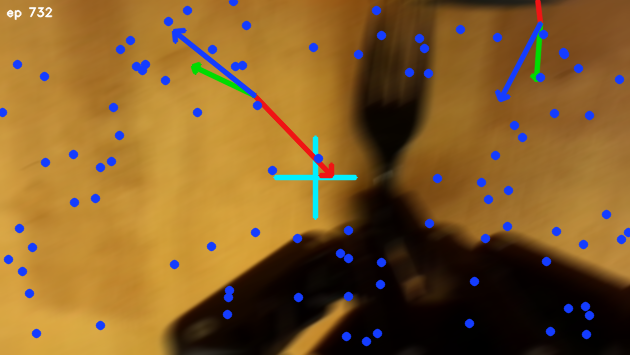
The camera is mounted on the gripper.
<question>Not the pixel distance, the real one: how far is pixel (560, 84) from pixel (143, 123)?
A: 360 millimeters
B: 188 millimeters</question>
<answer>B</answer>
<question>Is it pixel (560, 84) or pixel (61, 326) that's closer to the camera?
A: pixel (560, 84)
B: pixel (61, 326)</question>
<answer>A</answer>
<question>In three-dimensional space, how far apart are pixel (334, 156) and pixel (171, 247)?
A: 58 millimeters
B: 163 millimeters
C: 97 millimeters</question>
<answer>C</answer>
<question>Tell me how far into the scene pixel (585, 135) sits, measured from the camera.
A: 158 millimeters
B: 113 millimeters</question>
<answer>A</answer>
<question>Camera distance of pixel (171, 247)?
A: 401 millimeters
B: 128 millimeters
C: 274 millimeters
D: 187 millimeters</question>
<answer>D</answer>
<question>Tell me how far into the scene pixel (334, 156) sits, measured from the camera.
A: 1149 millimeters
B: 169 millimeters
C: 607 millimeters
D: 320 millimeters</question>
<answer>B</answer>
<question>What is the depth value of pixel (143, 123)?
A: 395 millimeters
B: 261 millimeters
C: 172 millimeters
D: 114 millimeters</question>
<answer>C</answer>
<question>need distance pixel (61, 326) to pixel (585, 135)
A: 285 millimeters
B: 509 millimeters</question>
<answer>A</answer>
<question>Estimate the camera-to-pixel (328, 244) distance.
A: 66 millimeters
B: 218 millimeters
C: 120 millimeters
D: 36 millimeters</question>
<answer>C</answer>
